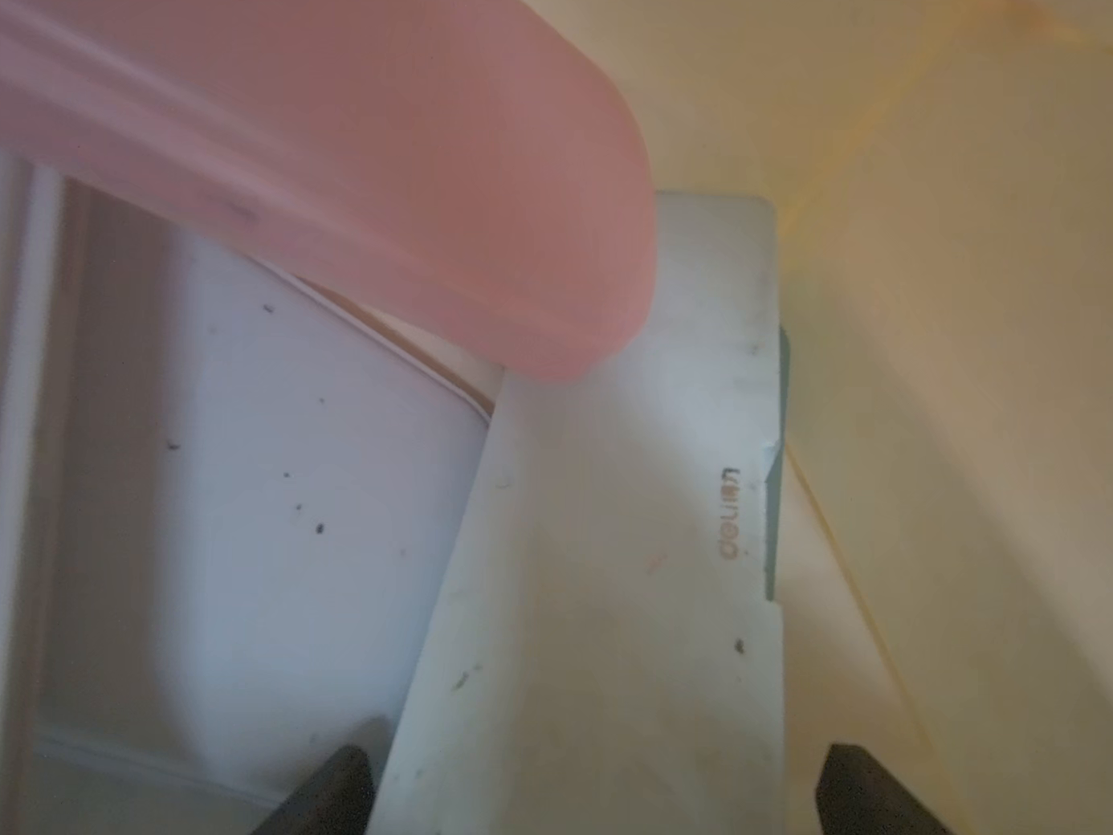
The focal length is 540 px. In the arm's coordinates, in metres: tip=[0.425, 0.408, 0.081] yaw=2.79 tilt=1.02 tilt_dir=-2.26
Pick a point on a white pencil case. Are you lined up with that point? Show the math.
White pencil case: pixel (597, 618)
Spot straight below the gripper: (598, 766)
Error right in the image ≈ -0.003 m
Error up in the image ≈ 0.022 m
Image right, in the arm's axes = (cos(yaw), sin(yaw)) = (cos(2.79), sin(2.79)) = (-0.939, 0.344)
Image up, in the arm's axes = (-sin(yaw), cos(yaw)) = (-0.344, -0.939)
Move = error right × image right + error up × image up = -0.003 × (-0.939, 0.344) + 0.022 × (-0.344, -0.939) = (-0.005, -0.022) m
Target = tip + move = (0.425, 0.408) + (-0.005, -0.022) = (0.420, 0.386) m
Length of the move = √((-0.005)² + (-0.022)²) = 0.023 m
Lined up (within 0.02 m)? 0.023 ≥ 0.02, so no
